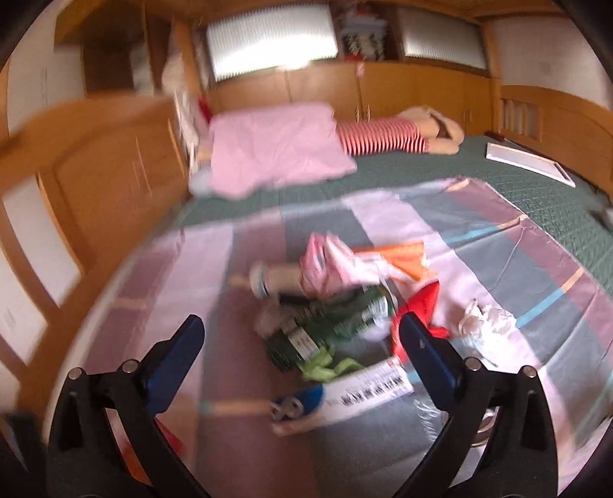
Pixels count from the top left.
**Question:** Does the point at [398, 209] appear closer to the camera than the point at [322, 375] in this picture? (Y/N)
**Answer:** N

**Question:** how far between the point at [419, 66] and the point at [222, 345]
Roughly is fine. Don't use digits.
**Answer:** one hundred fifty-eight centimetres

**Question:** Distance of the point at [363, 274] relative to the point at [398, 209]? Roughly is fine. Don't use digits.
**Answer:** thirty-three centimetres

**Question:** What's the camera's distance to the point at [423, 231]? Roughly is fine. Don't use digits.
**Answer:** forty-one centimetres

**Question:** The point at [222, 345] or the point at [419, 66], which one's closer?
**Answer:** the point at [222, 345]

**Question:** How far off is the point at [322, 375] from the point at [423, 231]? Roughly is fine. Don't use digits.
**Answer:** thirty-three centimetres

